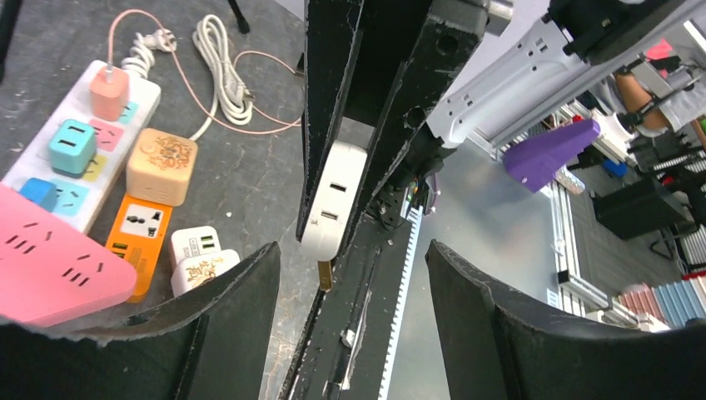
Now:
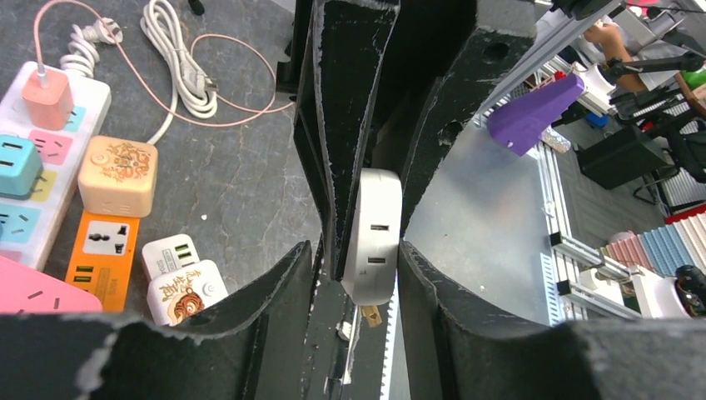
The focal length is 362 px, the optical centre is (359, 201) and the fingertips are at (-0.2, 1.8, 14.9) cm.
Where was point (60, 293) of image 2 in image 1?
[104, 259]
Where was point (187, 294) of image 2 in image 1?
[210, 277]
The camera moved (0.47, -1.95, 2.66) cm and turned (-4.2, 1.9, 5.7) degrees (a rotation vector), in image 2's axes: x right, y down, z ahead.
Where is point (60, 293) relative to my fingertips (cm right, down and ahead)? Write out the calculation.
Match in image 1: (104, 259)
Lens distortion: small
Corrected for the turn = (104, 259) rotated by (4.2, -1.9, -5.7) degrees = (95, 259)
Shift in x = 95 − 60 = 35 px
Pixels from centre = 95 − 359 = -264 px
Depth = (focal length × move right − pixels from centre × move ahead) ÷ shift = (362 × 0.47 − (-264) × 2.66) ÷ 35 = (170.14 − (-702.24)) ÷ 35 = 872.38 ÷ 35 = 24.9 cm
Right of the camera ≈ -20.8 cm
Down from the camera ≈ 6.4 cm
From the fingertips = (right, down, depth) − fingertips = (-20.8, 6.4, 24.9) − (-0.2, 1.8, 14.9) = (-20.6, 4.6, 10.0) cm
Would the fingertips close on that exact spot? no
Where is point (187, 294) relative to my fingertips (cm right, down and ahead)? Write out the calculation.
Match in image 1: (210, 277)
Lens distortion: small
Corrected for the turn = (210, 277) rotated by (4.2, -1.9, -5.7) degrees = (205, 265)
Shift in y = 265 − 294 = -29 px
Pixels from centre = 265 − 201 = 64 px
Depth = (focal length × move down − pixels from centre × move ahead) ÷ shift = (362 × (-1.95) − 64 × 2.66) ÷ (-29) = (-705.9 − 170.24) ÷ (-29) = -876.14 ÷ (-29) = 30.2 cm
Right of the camera = (x − centre x) × depth ÷ focal length = (187 − 359) × 30.2 ÷ 362 = -14.3 cm
Down from the camera = (y − centre y) × depth ÷ focal length = (294 − 201) × 30.2 ÷ 362 = 7.8 cm
From the fingertips = (right, down, depth) − fingertips = (-14.3, 7.8, 30.2) − (-0.2, 1.8, 14.9) = (-14.1, 6.0, 15.3) cm
Would the fingertips close on that exact spot? no
